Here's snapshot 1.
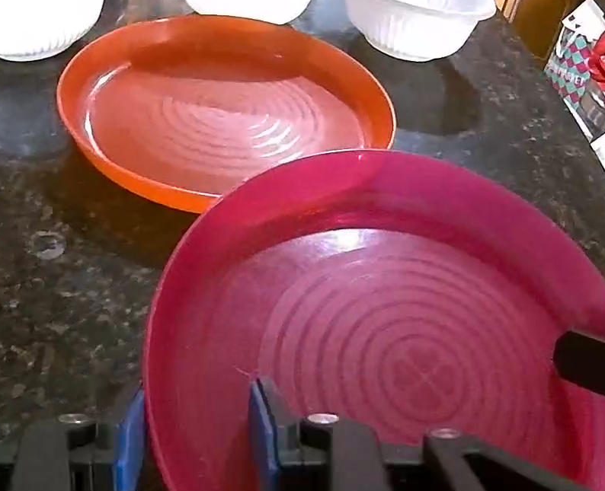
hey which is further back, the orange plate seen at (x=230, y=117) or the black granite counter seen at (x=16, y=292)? Between the orange plate seen at (x=230, y=117) and the black granite counter seen at (x=16, y=292), the more distant from the lens is the orange plate.
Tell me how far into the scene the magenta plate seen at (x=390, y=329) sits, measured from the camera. The image puts the magenta plate seen at (x=390, y=329) at a depth of 0.202 m.
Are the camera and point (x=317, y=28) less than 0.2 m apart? nope
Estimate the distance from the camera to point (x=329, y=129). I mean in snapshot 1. The z-distance from the camera to point (x=329, y=129) is 0.334 m.
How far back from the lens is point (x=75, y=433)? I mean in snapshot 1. Relative to the camera, point (x=75, y=433) sits at a depth of 0.093 m.
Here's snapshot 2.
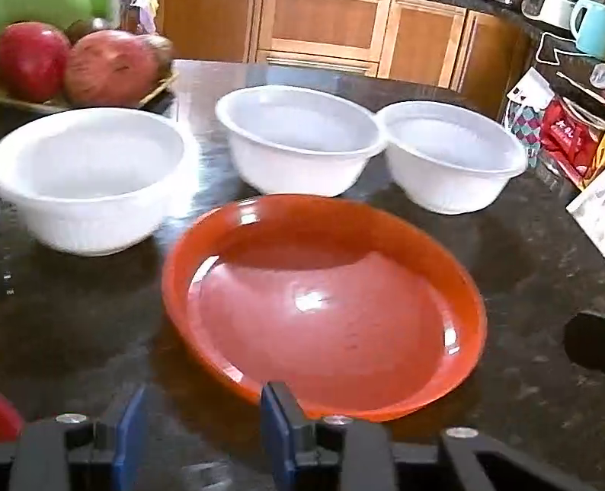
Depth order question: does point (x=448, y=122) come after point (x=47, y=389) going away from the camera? yep
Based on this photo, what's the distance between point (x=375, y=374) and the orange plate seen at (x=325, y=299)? Point (x=375, y=374) and the orange plate seen at (x=325, y=299) are 0.063 m apart.
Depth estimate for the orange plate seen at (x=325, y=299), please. Seen from the camera, the orange plate seen at (x=325, y=299) lies at a depth of 0.353 m.
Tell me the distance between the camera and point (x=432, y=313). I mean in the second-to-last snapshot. Point (x=432, y=313) lies at roughly 0.210 m from the camera.
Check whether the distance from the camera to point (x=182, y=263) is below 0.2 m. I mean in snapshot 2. nope
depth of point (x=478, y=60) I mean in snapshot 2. The camera sees point (x=478, y=60) at a depth of 2.778 m.
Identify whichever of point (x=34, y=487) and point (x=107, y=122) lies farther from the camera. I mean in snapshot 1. When point (x=34, y=487) and point (x=107, y=122) are compared by camera distance, the farther is point (x=107, y=122).
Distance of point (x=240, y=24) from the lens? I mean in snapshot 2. Point (x=240, y=24) has a depth from the camera of 2.528 m.
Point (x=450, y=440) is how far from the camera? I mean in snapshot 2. Looking through the camera, point (x=450, y=440) is about 0.094 m away.
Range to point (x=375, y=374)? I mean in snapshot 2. Point (x=375, y=374) sits 0.310 m from the camera.
